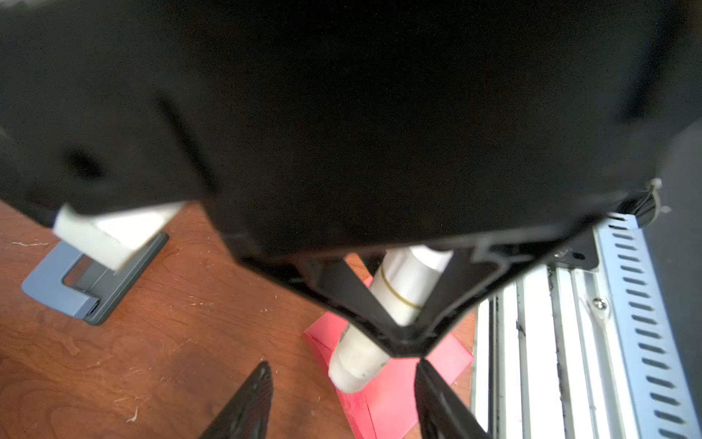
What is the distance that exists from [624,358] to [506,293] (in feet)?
0.30

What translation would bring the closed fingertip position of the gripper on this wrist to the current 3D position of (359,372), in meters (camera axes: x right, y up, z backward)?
(0.005, -0.004, -0.001)

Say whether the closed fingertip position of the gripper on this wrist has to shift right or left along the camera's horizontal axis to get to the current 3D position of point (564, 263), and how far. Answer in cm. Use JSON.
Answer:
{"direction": "right", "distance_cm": 20.4}

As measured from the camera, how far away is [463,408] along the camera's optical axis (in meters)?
0.07

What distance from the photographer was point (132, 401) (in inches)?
8.53

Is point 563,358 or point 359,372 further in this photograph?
point 563,358

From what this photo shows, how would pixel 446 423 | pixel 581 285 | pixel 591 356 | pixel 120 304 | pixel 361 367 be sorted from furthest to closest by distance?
pixel 120 304 → pixel 581 285 → pixel 591 356 → pixel 361 367 → pixel 446 423

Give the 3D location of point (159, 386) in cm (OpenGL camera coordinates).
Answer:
(-16.8, -13.7, -22.0)

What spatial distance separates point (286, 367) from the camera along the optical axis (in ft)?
0.71

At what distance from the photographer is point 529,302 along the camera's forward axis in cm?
22.4

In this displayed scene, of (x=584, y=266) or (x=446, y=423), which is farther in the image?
(x=584, y=266)

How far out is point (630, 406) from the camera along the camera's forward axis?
7.27 inches

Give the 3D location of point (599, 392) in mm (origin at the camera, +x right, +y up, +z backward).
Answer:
(197, -123, -190)

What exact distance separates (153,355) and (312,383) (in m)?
0.16

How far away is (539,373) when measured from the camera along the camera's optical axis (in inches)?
7.84

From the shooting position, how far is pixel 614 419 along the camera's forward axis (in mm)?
182

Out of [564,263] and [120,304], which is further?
[120,304]

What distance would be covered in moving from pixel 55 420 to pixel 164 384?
9.8 centimetres

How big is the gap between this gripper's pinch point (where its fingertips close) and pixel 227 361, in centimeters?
17.9

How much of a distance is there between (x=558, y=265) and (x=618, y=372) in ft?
0.28

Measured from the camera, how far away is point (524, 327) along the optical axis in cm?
21.6

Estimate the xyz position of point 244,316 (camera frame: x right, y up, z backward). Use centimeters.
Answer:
(-9.9, -8.5, -23.9)

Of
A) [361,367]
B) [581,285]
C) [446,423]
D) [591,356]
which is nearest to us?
[446,423]

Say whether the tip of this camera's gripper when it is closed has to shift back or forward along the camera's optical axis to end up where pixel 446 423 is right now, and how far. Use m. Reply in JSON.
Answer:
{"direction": "back", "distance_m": 0.030}

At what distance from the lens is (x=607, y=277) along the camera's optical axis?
226mm

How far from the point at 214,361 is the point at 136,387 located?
0.07 meters

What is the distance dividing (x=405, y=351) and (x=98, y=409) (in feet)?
0.98
